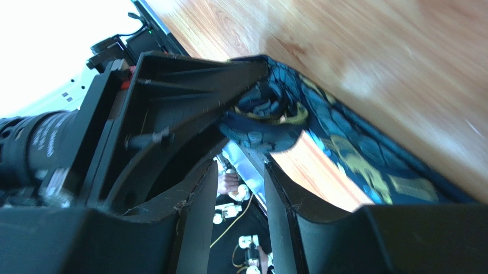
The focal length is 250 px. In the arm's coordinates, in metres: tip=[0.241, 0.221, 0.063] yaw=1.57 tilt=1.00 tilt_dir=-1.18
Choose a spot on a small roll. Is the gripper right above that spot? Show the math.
Small roll: at (264, 117)
Where the gripper would land: (261, 149)
Offset right in the image ≈ -0.013 m
Offset up in the image ≈ 0.012 m
Image right, in the arm's axes = (cos(yaw), sin(yaw)) = (cos(1.57), sin(1.57)) = (0.001, 1.000)
Image up, in the arm's axes = (-sin(yaw), cos(yaw)) = (-1.000, 0.001)
Move = offset right × image right + offset up × image up = -0.013 × (0.001, 1.000) + 0.012 × (-1.000, 0.001) = (-0.012, -0.013) m
Goal = tip + move = (0.241, 0.221) + (-0.012, -0.013) = (0.229, 0.208) m
Length of the move = √((-0.012)² + (-0.013)²) = 0.018 m
Lined up (within 0.02 m)? 0.018 < 0.02, so yes
